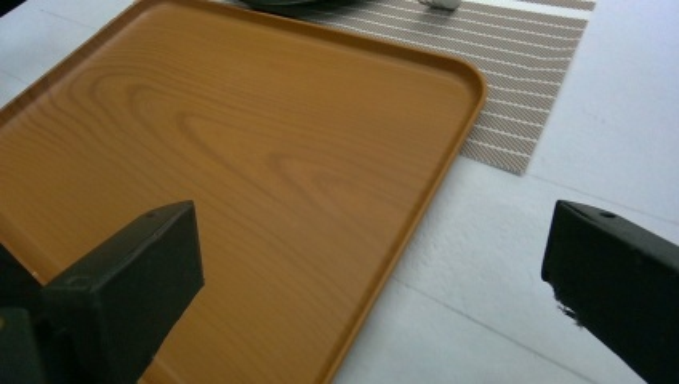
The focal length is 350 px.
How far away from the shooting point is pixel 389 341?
0.563 feet

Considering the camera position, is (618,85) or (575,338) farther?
(618,85)

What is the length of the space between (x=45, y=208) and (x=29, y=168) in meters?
0.053

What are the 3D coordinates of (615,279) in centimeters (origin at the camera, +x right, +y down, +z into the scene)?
(5.8, 1.9, 7.3)

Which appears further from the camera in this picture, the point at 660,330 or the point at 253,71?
the point at 253,71

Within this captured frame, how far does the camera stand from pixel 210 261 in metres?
0.207

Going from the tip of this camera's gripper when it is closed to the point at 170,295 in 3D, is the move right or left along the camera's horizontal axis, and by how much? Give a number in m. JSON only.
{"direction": "left", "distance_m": 0.046}

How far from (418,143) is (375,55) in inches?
3.59

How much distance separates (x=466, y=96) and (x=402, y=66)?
55 mm

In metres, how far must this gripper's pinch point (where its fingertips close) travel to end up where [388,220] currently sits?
0.091

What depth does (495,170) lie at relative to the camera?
20.9 centimetres

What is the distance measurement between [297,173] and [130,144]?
147mm

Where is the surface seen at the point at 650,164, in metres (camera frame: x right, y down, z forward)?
(0.175, -0.015, 0.194)

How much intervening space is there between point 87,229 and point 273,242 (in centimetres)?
13.8

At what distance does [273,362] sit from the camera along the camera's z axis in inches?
6.76

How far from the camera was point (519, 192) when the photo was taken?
199 millimetres

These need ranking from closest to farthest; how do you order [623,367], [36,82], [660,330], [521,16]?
[660,330]
[623,367]
[521,16]
[36,82]

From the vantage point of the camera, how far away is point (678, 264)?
62 millimetres

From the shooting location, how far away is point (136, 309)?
66 millimetres

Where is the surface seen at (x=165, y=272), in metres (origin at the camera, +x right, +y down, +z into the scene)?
(-0.038, 0.018, 0.075)

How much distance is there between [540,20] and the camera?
0.266m

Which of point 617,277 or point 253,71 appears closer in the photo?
point 617,277

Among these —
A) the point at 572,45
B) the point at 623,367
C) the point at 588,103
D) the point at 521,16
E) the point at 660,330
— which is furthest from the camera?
the point at 521,16

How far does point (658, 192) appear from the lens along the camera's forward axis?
0.185 metres

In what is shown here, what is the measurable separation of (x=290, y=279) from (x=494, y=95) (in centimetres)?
18.1

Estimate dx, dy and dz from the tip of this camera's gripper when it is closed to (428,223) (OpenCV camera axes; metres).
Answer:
(0.042, 0.012, 0.087)

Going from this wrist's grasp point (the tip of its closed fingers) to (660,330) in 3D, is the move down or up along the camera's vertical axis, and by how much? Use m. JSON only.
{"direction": "down", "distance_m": 0.019}
